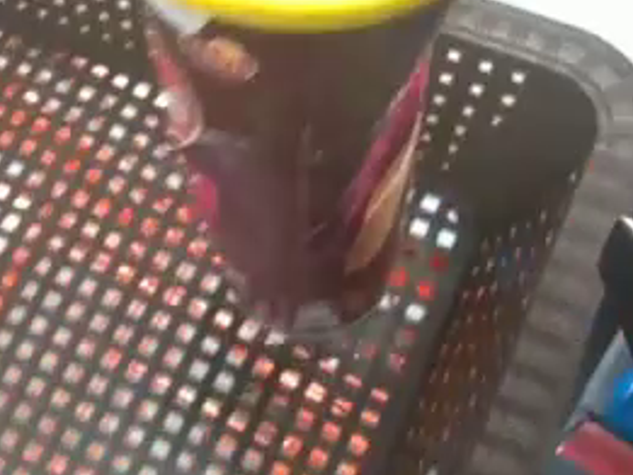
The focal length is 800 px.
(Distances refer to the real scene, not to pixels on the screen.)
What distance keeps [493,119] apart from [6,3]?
8.54 inches

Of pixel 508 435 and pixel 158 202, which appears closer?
pixel 508 435

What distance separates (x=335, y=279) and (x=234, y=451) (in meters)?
0.10

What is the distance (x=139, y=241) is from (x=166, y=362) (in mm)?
53

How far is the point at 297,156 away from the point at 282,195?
0.75 inches

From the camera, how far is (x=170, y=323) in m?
0.31

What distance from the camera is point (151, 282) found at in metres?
0.32

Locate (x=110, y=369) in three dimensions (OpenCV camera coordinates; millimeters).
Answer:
(-82, 53, 307)

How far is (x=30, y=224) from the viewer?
1.070ft

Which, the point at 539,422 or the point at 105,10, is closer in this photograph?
the point at 539,422

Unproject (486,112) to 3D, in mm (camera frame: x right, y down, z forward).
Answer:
(60, -44, 297)

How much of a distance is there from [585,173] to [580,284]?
3.7 centimetres

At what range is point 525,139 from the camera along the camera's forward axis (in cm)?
29.5

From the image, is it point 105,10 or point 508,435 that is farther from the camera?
point 105,10

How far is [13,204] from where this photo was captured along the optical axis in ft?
1.08

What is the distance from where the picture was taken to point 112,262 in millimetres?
321

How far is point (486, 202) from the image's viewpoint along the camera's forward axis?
1.052 feet

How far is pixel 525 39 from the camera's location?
27.9 centimetres

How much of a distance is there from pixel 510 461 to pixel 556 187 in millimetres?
100

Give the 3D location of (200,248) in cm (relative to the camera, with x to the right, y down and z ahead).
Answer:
(-4.8, 0.5, 32.6)

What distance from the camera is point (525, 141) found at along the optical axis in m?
0.29
